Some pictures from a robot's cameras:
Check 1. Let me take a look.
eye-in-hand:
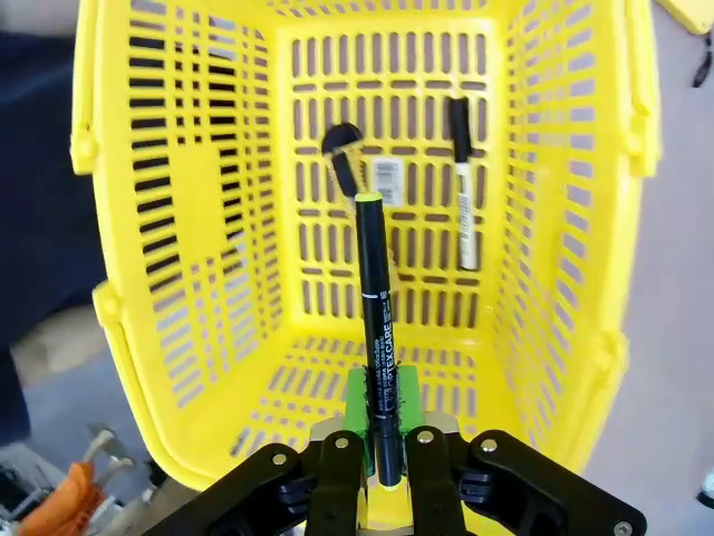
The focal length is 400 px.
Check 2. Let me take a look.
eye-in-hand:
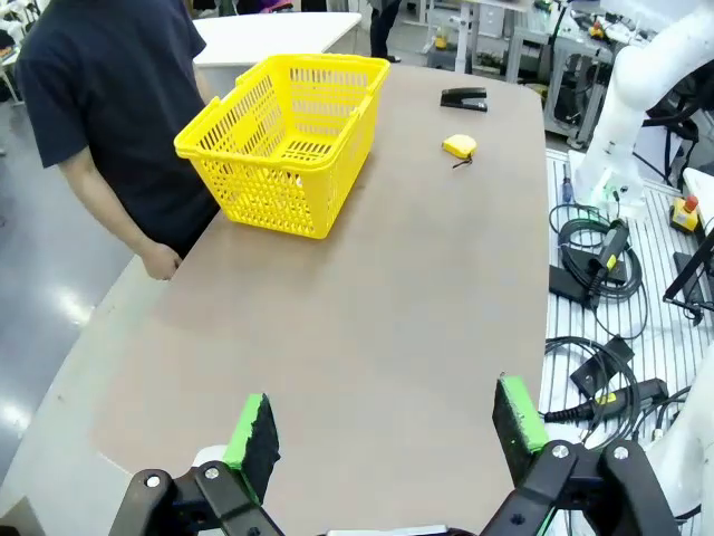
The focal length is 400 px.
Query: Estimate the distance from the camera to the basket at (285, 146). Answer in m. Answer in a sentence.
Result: The depth of the basket at (285, 146) is 0.828 metres.
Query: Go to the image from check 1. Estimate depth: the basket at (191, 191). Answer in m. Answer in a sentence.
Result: Along the camera's viewing axis, the basket at (191, 191) is 0.242 metres out.
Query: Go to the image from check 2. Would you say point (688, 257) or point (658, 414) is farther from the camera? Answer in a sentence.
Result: As for point (688, 257) and point (658, 414), the farther away is point (688, 257).
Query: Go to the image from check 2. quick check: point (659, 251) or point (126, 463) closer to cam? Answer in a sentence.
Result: Weighing point (659, 251) against point (126, 463) for camera distance, the nearer is point (126, 463).
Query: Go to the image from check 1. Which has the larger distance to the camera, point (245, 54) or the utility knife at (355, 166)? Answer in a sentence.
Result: Out of point (245, 54) and the utility knife at (355, 166), the one further from the camera is the utility knife at (355, 166).
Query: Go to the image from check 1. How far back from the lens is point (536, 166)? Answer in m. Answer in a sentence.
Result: Point (536, 166) sits 0.223 metres from the camera.
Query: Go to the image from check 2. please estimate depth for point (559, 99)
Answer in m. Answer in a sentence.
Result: The camera sees point (559, 99) at a depth of 2.195 metres.
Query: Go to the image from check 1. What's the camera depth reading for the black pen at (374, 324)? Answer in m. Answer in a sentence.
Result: As far as I can tell, the black pen at (374, 324) is 0.129 metres from the camera.
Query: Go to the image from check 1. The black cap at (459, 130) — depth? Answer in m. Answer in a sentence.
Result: The camera is separated from the black cap at (459, 130) by 0.290 metres.
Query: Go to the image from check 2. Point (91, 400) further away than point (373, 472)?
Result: Yep
